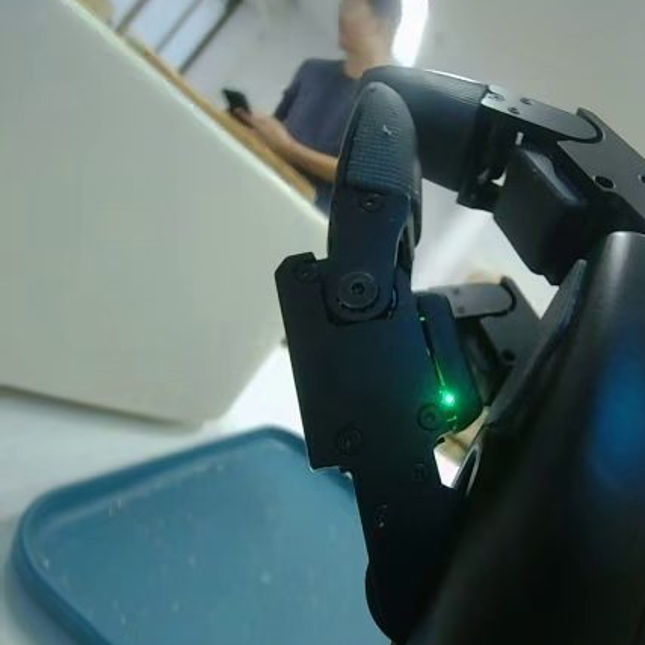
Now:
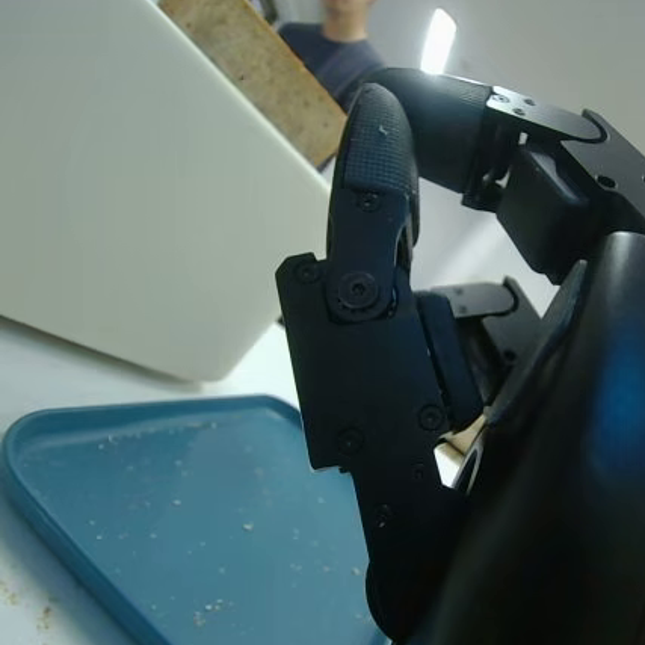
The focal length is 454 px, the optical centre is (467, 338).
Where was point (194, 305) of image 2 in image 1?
[190, 350]
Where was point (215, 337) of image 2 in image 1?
[213, 377]
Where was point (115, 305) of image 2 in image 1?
[110, 360]
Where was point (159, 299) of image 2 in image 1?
[154, 349]
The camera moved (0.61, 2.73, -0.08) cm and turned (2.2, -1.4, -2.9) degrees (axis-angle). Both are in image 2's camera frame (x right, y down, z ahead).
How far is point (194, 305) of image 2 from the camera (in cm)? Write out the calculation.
Match in image 1: (190, 350)
Lens distortion: small
With the camera's turn undone = (190, 350) rotated by (-2.2, 1.4, 2.9) degrees = (204, 354)
Shift in y = 354 - 305 = 49 px
Pixels from centre = 354 - 338 = 16 px
Depth = (focal length × move down - pixels from centre × move ahead) / shift = (454 × 2.73 - 16 × (-0.08)) / 49 = (1239.42 - (-1.28)) / 49 = 1240.7 / 49 = 25.3 cm
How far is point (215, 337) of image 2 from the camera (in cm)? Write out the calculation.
Match in image 1: (213, 377)
Lens distortion: small
With the camera's turn undone = (213, 377) rotated by (-2.2, 1.4, 2.9) degrees = (224, 381)
Shift in y = 381 - 337 = 44 px
Pixels from centre = 381 - 338 = 43 px
Depth = (focal length × move down - pixels from centre × move ahead) / shift = (454 × 2.73 - 43 × (-0.08)) / 44 = (1239.42 - (-3.44)) / 44 = 1242.86 / 44 = 28.2 cm
